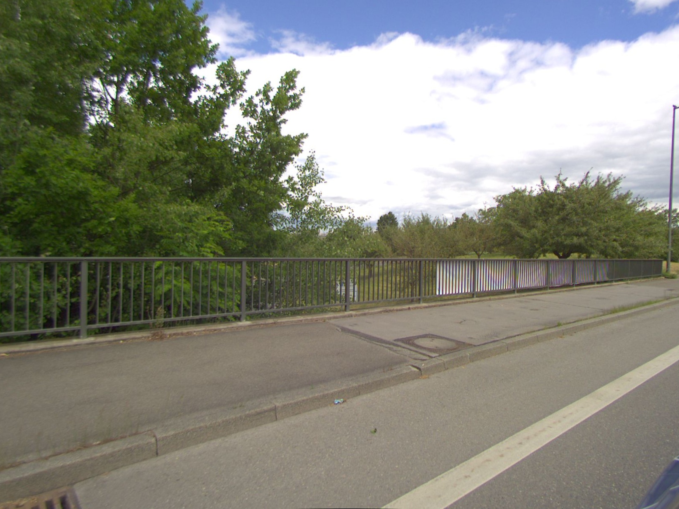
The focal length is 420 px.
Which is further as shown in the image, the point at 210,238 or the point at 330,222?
the point at 330,222

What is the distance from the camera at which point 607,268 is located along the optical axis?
17.2m

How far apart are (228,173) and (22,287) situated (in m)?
3.93

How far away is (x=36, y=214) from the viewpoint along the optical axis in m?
7.10

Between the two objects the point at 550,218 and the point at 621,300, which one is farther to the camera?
the point at 550,218

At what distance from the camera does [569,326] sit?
25.2 ft

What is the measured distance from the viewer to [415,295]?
30.7ft

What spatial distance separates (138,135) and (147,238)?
3.08 m

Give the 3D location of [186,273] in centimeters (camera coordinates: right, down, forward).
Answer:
(-251, 30, 700)

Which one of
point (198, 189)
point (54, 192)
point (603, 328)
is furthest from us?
point (198, 189)

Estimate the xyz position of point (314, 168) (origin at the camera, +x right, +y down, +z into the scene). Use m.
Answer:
(-0.65, -2.18, 11.10)

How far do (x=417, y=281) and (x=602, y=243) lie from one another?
19.5 meters

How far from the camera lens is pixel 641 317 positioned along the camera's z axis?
9534 millimetres

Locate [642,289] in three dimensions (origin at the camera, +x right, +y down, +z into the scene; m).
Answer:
(11.03, 1.23, 15.11)

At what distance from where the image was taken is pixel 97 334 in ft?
30.0

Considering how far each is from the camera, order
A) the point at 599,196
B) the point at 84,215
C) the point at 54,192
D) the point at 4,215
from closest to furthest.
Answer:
the point at 54,192
the point at 4,215
the point at 84,215
the point at 599,196

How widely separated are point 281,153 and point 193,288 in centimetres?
320

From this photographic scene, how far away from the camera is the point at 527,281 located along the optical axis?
42.3ft

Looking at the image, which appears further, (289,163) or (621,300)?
(621,300)

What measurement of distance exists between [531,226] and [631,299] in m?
16.2

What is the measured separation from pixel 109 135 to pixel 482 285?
9079 mm

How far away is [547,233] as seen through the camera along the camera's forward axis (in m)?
24.2

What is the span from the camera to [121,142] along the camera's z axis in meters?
6.47
